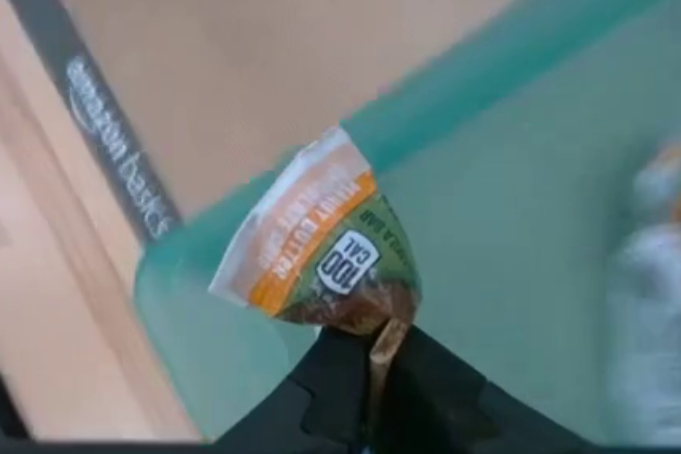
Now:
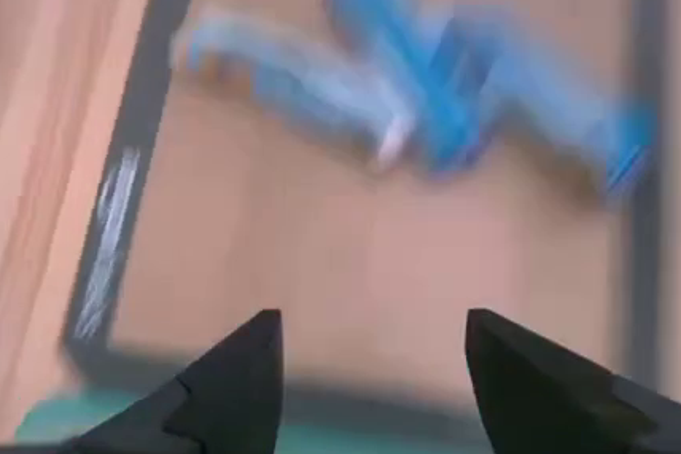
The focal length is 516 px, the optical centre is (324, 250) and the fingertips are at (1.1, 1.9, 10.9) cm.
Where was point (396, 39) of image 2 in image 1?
out of view
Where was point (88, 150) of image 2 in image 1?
[51, 120]
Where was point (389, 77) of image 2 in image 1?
out of view
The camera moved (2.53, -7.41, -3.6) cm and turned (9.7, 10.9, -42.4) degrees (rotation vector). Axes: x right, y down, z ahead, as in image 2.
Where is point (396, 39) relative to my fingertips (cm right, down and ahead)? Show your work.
In image 1: out of view, so can't triangulate
Estimated depth ≈ 26.3 cm
Right of the camera = (x - centre x) × depth / focal length = (396 - 324) × 26.3 / 516 = 3.7 cm
Down from the camera = (y - centre y) × depth / focal length = (39 - 250) × 26.3 / 516 = -10.8 cm
From the fingertips = (right, down, depth) - fingertips = (3.7, -10.8, 26.3) - (1.1, 1.9, 10.9) = (2.6, -12.7, 15.4) cm
Would the fingertips close on that exact spot? no
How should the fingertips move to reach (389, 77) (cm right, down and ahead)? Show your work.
In image 1: out of view, so can't triangulate
Estimated depth ≈ 26.5 cm
Right of the camera = (x - centre x) × depth / focal length = (389 - 324) × 26.5 / 516 = 3.3 cm
Down from the camera = (y - centre y) × depth / focal length = (77 - 250) × 26.5 / 516 = -8.9 cm
From the fingertips = (right, down, depth) - fingertips = (3.3, -8.9, 26.5) - (1.1, 1.9, 10.9) = (2.2, -10.8, 15.6) cm
Would the fingertips close on that exact spot? no
